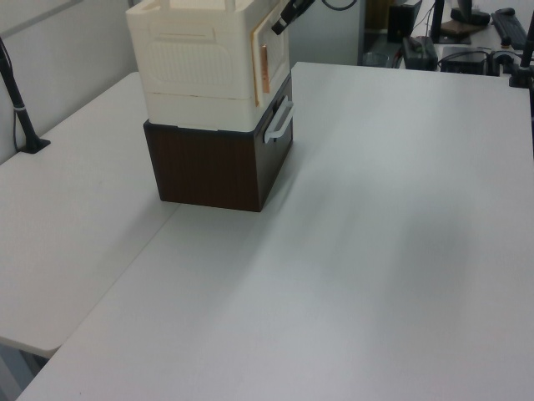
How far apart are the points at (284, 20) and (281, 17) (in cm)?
1.3
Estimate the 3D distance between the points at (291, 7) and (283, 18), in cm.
6.4
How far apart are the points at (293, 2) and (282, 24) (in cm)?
8.0
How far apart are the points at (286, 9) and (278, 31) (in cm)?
7.0
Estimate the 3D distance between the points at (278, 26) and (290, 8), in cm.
7.4
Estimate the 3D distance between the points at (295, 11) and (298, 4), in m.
0.014
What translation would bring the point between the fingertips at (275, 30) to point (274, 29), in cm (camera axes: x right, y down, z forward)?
-0.4, 0.1, -0.7
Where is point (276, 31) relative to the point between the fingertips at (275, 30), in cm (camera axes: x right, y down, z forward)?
0.2, 0.6, -1.2
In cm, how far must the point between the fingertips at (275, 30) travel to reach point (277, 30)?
1.6
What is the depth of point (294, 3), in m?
1.010
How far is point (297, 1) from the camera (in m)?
1.014
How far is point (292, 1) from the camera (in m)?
1.009
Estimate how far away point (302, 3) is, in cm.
102.6
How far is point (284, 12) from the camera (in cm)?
104.2
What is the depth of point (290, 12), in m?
1.032
